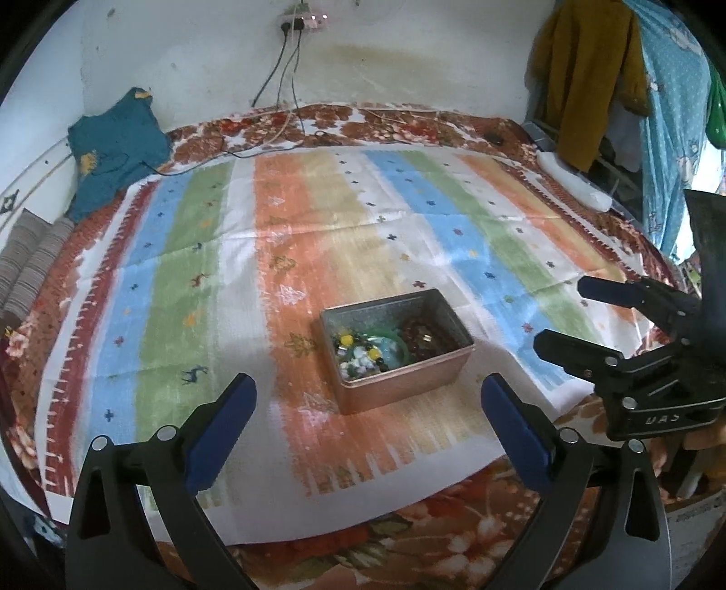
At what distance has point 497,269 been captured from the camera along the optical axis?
18.19 inches

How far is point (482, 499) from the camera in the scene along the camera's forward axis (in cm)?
18.2

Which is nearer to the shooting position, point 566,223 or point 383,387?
point 383,387

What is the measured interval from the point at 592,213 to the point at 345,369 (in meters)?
1.030

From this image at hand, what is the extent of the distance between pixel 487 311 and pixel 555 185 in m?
0.875

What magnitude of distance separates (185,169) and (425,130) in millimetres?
861

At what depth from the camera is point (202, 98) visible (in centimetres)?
72.5

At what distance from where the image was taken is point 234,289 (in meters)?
0.361

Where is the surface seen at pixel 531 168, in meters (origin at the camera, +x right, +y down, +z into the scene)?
(0.685, -0.551, 0.932)

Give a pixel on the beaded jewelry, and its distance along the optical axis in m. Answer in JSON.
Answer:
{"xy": [363, 354], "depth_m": 0.311}

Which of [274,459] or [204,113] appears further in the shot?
[204,113]

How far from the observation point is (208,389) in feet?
0.858

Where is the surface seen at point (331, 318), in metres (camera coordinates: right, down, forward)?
(-0.039, 0.020, 0.292)

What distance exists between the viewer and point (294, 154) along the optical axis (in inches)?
27.24

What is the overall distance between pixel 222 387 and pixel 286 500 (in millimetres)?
140

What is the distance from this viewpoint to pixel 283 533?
170 millimetres

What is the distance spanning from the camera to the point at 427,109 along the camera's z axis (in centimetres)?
100.5

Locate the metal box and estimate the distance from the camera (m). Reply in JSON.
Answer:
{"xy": [411, 379], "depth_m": 0.255}

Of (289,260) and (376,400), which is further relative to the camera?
(289,260)
